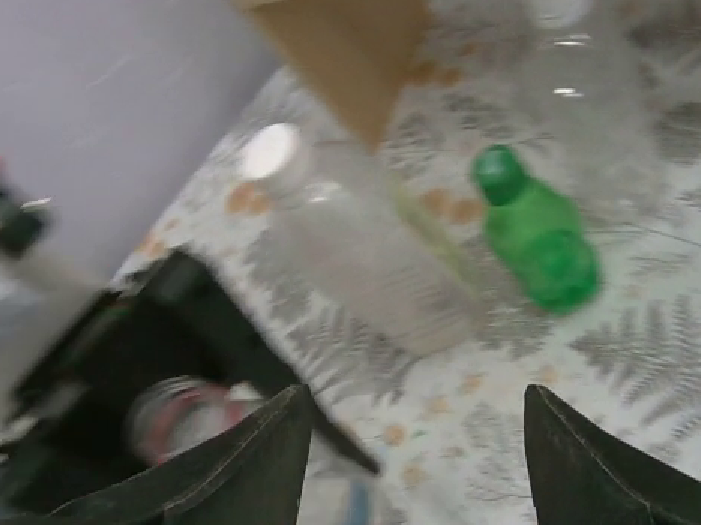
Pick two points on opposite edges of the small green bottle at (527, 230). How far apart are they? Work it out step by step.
True size: about 5.7 cm
Edges: (497, 255), (569, 199)
Size in pixels = sqrt((569 - 497)^2 + (255 - 199)^2) = 91 px
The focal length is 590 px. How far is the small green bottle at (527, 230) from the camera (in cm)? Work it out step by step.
Depth = focal length * true size / size in pixels = 590 * 5.7 / 91 = 37.0 cm
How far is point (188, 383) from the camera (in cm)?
21.0
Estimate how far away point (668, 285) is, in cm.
42.8
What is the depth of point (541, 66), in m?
0.347
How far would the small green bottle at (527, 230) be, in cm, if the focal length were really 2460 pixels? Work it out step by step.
Depth = focal length * true size / size in pixels = 2460 * 5.7 / 91 = 154.1 cm
